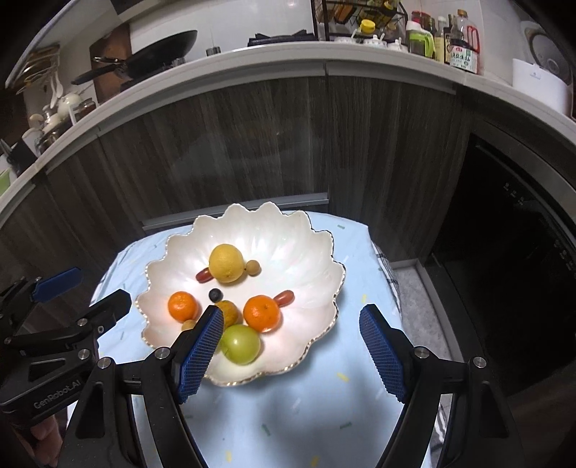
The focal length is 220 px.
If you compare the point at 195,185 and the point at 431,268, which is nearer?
the point at 195,185

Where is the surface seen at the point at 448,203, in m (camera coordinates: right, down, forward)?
(0.497, -0.139, 0.566)

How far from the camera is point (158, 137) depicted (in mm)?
414

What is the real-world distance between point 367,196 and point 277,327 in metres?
0.46

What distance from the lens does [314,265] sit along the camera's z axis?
311 millimetres

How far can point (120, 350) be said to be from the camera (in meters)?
0.25

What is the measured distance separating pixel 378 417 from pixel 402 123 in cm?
58.1

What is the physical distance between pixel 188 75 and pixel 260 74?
149 millimetres

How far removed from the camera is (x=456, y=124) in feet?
1.35

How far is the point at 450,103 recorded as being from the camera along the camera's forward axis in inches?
14.61

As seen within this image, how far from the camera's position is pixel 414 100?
0.38 meters

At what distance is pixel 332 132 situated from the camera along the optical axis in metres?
0.46

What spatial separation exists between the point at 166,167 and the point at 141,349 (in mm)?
430

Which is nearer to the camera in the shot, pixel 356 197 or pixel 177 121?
pixel 177 121

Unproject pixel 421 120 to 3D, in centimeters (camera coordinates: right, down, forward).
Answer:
(32.6, -32.0, 42.1)

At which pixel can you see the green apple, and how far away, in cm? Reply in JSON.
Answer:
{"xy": [240, 344], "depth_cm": 22.5}

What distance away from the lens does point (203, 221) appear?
1.173ft

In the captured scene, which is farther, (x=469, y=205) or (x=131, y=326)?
(x=469, y=205)
